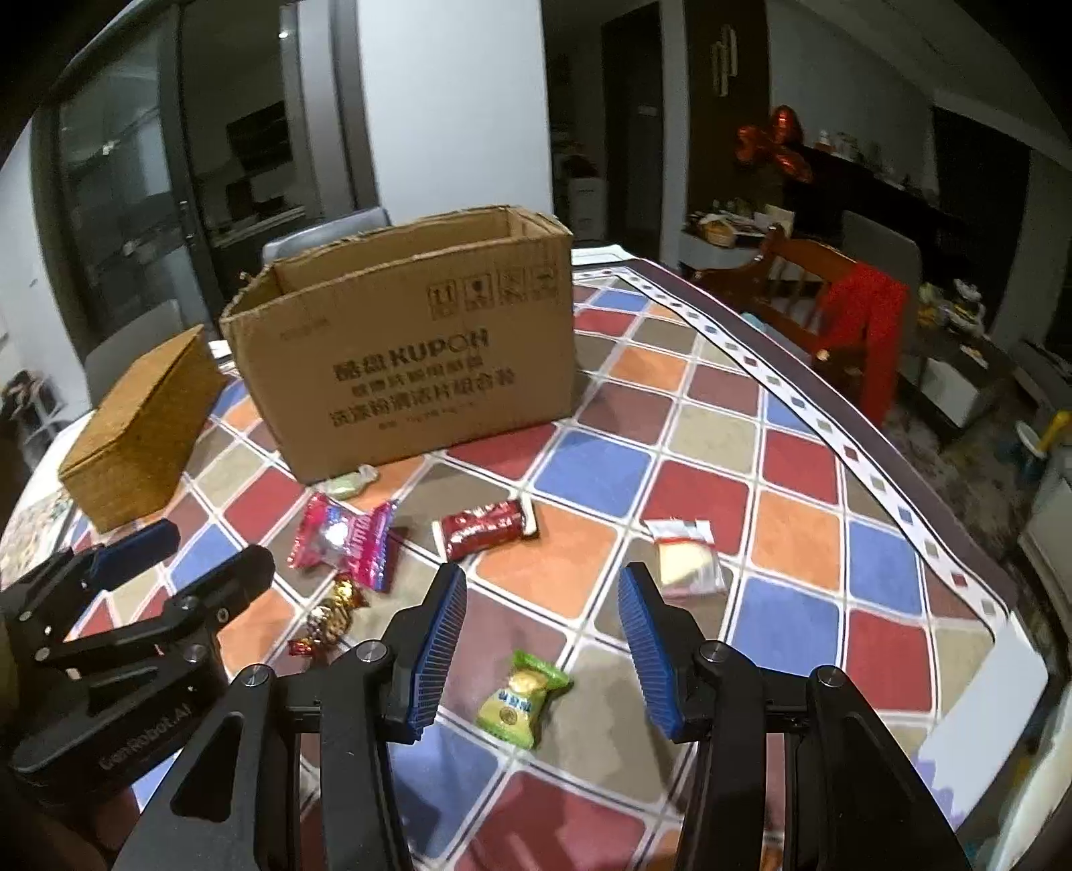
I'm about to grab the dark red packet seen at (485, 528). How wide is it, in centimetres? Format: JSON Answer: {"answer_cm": 2.6}
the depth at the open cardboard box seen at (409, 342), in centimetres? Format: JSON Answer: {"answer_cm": 24.1}
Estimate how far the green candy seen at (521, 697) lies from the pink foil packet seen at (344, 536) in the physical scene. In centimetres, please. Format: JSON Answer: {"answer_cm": 13.8}
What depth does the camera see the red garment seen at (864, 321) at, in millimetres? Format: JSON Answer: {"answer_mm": 506}
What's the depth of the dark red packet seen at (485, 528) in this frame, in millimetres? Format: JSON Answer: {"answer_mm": 239}
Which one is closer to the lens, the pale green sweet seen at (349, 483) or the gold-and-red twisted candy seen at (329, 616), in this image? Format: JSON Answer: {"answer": "gold-and-red twisted candy"}
